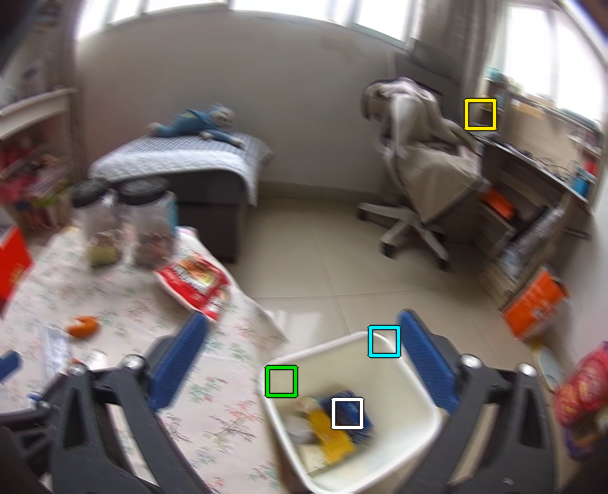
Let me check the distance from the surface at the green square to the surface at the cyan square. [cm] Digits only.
17.8
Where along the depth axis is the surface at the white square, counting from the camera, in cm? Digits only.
39.1
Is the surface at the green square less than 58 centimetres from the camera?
Yes.
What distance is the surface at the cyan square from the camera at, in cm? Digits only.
35.4
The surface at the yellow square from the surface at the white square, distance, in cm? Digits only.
186.3
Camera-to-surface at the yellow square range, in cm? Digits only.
109.0
